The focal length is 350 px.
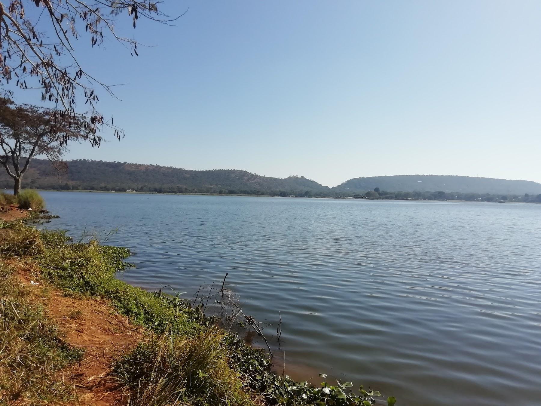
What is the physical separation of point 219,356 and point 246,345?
7.83ft

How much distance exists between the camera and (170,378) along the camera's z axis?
3826 mm

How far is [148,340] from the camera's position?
16.3 ft

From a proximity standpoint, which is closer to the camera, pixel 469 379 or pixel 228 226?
pixel 469 379

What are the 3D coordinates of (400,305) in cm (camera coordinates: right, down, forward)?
(366, 287, 990)

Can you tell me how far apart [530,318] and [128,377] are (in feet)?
32.2

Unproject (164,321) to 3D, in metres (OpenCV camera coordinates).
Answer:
(-2.03, 2.27, 6.75)

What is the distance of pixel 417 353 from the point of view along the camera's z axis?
697 cm

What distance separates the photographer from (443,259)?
17.2 metres

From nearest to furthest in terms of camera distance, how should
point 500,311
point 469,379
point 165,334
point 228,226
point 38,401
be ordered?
point 38,401
point 165,334
point 469,379
point 500,311
point 228,226

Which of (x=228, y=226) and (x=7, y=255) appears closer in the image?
(x=7, y=255)

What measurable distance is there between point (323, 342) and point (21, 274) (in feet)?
20.1

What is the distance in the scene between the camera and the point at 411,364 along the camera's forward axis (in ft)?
21.5

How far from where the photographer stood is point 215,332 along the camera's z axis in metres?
6.18

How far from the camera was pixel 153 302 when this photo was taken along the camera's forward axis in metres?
7.84

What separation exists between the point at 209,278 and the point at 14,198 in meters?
25.5

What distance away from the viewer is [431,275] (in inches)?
542

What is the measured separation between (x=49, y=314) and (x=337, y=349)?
203 inches

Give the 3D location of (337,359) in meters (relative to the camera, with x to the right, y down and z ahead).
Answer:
(1.27, 2.97, 6.67)

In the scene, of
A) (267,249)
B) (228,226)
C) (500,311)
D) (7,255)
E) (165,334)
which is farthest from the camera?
(228,226)

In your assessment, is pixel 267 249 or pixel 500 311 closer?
pixel 500 311

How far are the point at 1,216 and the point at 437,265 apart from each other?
2398 cm

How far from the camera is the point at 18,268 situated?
6.88 metres
